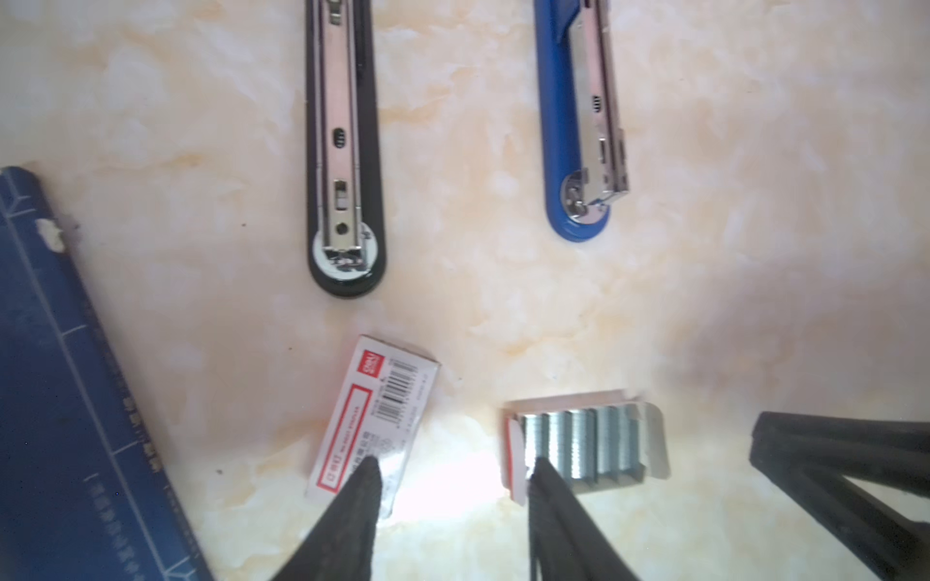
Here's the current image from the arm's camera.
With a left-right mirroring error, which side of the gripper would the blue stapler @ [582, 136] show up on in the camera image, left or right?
Left.
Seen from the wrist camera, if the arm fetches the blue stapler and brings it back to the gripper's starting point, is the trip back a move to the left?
Yes.
